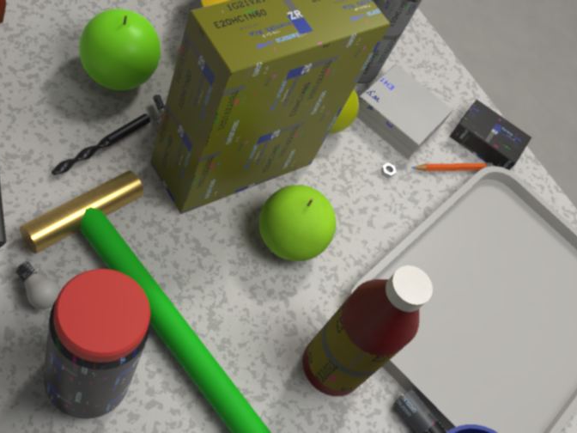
* **range to the point at (461, 383):** 73.0 cm.
* **the box at (490, 137) depth:** 86.6 cm.
* **the point at (346, 383) vs the point at (31, 11) nearer camera:** The point at (346, 383).
